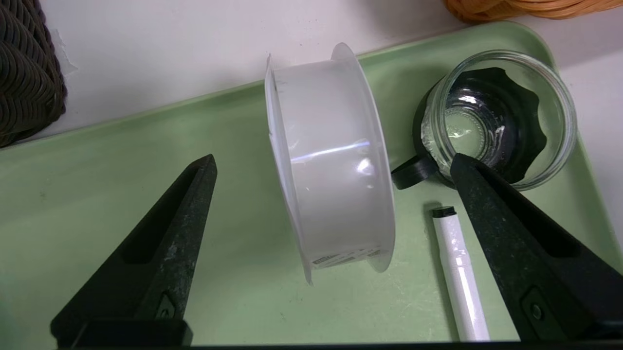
Let's figure out how wide the translucent white round plastic container is. I need it in mm. Tell me briefly.
=> Best guess: 37 millimetres.
Estimate the actual length of the translucent white round plastic container. I need it in mm. Tell me briefly.
=> 80 millimetres.
